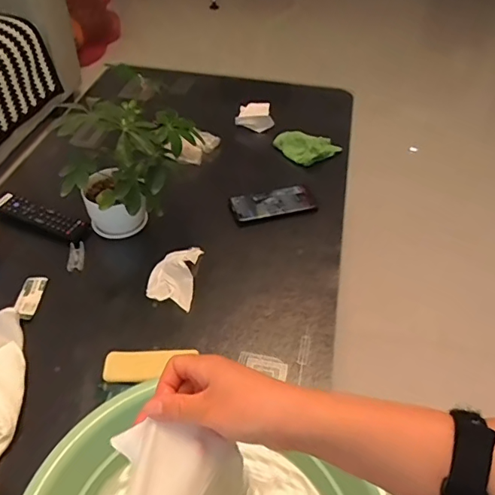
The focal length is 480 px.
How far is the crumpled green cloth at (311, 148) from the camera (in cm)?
104.1
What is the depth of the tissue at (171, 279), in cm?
79.2
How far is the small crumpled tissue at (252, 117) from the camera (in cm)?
114.5
